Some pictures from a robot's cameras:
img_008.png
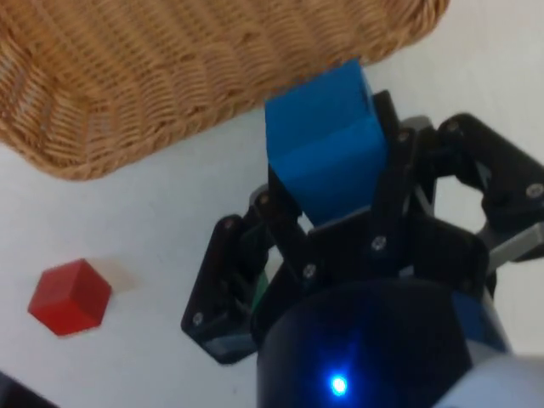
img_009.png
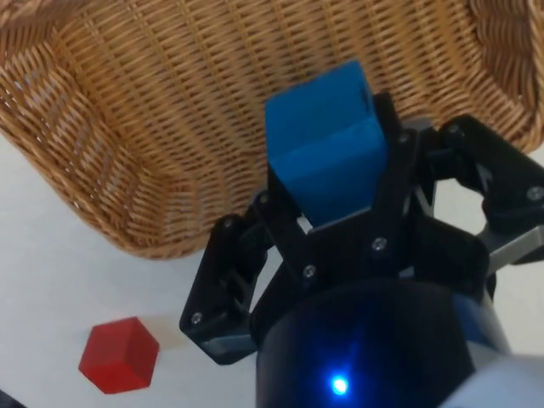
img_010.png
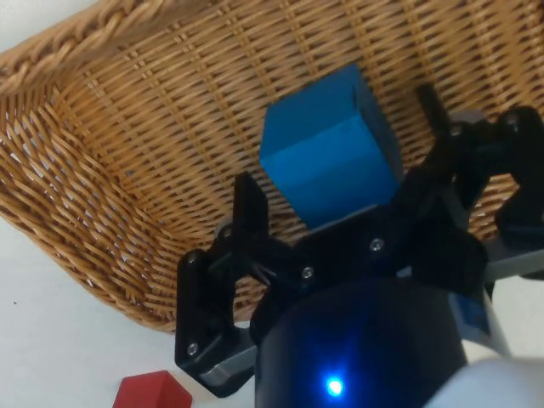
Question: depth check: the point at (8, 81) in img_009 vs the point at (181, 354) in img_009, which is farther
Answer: the point at (181, 354) in img_009

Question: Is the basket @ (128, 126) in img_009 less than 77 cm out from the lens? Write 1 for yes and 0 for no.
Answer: 1

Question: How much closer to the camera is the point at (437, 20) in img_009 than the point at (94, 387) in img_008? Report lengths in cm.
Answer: 36.0 cm

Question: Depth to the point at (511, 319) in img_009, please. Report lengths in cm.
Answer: 49.3 cm

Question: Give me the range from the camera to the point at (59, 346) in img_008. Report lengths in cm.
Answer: 60.7 cm

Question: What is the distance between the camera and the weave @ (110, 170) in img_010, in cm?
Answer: 30.7 cm

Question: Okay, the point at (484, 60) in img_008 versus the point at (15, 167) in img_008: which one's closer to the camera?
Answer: the point at (484, 60) in img_008

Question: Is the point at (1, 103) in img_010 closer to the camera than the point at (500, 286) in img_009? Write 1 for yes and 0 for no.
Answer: 1

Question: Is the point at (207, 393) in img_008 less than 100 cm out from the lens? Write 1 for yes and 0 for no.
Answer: 1

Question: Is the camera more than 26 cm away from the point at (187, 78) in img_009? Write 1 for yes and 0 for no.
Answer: 1

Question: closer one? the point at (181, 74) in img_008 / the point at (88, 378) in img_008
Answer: the point at (181, 74) in img_008

